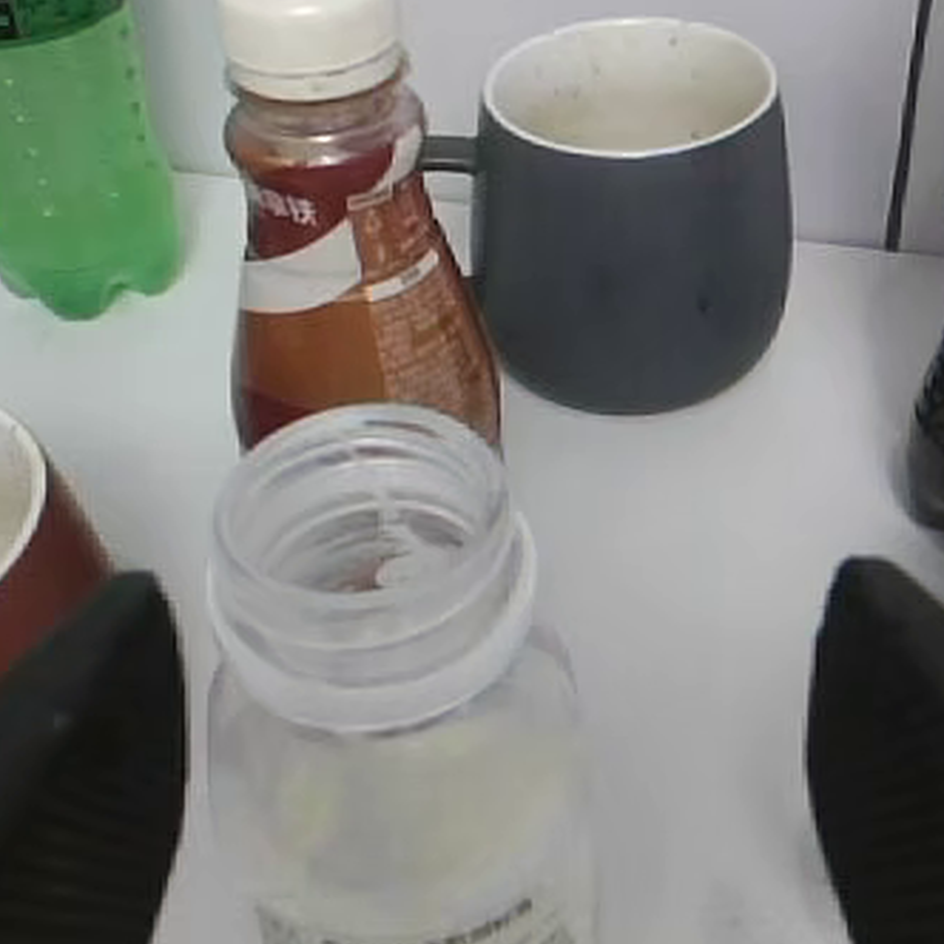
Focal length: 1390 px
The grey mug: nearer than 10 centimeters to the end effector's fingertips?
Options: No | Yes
No
